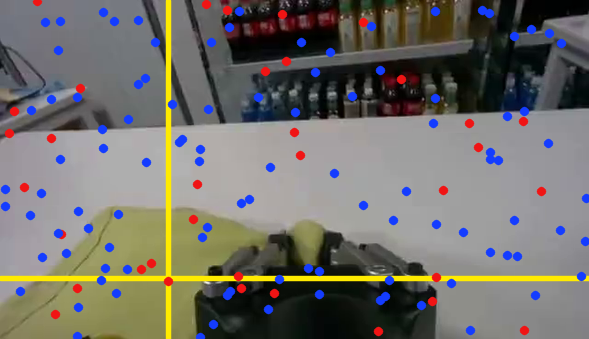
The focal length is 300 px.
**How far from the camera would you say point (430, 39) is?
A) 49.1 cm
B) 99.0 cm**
B

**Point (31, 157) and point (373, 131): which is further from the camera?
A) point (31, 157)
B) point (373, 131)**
A

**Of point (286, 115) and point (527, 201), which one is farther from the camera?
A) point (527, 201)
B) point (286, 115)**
B

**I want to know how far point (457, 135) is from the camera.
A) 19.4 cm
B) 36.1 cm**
B

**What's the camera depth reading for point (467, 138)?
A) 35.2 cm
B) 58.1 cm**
A

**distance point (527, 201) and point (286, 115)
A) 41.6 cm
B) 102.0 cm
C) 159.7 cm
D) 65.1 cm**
B

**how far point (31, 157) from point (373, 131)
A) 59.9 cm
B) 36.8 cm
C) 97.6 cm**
A

